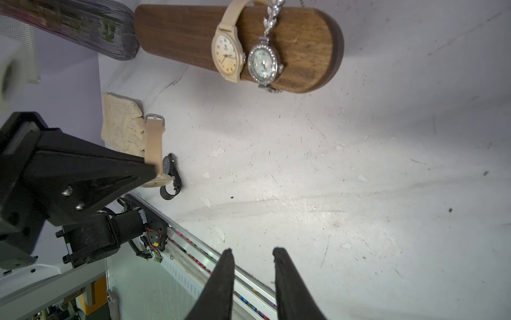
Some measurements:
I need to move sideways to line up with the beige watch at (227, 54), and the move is 21mm to the left.
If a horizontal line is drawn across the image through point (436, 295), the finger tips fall above it.
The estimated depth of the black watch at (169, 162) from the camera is 350mm.
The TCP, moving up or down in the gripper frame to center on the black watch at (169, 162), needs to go 79mm down.
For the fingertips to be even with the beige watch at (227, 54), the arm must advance 102mm.
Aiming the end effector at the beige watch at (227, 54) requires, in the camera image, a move up.
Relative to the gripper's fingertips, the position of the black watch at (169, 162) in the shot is higher.
